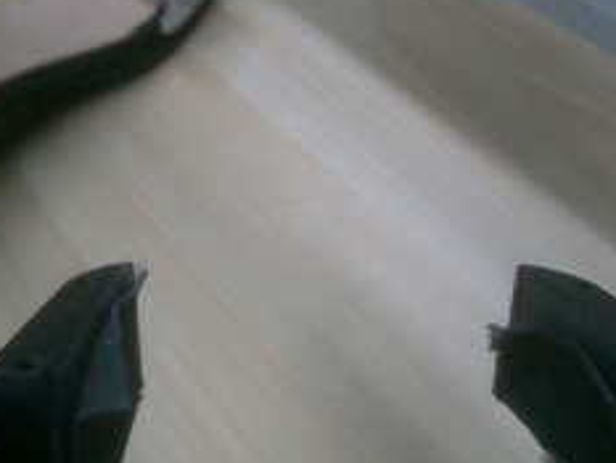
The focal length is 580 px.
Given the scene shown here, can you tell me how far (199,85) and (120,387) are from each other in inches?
5.97

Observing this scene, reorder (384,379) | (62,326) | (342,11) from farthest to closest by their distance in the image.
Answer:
1. (342,11)
2. (384,379)
3. (62,326)

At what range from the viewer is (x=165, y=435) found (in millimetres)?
161

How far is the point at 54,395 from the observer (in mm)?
64

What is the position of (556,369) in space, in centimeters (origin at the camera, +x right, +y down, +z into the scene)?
(3.6, 2.0, 8.5)

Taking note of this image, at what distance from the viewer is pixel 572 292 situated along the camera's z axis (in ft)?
0.287

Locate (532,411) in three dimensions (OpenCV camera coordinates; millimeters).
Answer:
(35, 28, 91)

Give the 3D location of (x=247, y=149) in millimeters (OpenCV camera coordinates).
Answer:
(-21, -28, 197)

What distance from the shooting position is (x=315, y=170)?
19.0 cm

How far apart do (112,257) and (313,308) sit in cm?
7.0

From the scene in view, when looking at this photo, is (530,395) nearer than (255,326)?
Yes

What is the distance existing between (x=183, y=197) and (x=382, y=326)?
7.9 centimetres

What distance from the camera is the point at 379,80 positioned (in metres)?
0.201

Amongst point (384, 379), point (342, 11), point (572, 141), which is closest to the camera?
point (384, 379)

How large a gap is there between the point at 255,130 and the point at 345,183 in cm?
3.8

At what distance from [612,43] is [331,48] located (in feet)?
0.296

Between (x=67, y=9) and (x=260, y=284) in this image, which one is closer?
(x=260, y=284)

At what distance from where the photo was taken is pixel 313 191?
18.7cm

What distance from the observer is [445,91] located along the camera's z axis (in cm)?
19.5

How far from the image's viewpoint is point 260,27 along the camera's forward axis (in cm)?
21.9

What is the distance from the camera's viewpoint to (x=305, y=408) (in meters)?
0.159

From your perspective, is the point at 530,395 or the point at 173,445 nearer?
the point at 530,395

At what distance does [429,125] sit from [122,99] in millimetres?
113
